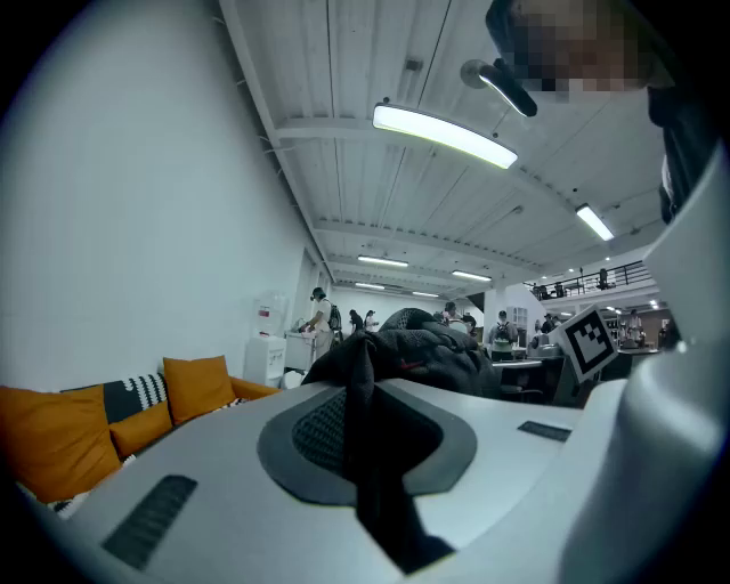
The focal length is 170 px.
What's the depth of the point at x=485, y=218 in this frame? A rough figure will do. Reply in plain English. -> From the lens, the point at x=485, y=218 is about 88in away.
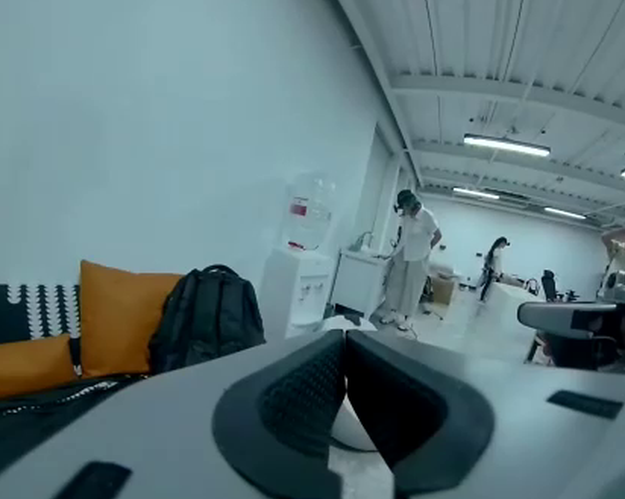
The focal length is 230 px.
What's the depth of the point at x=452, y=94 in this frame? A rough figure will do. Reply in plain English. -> From the lens, the point at x=452, y=94 is about 70in away.
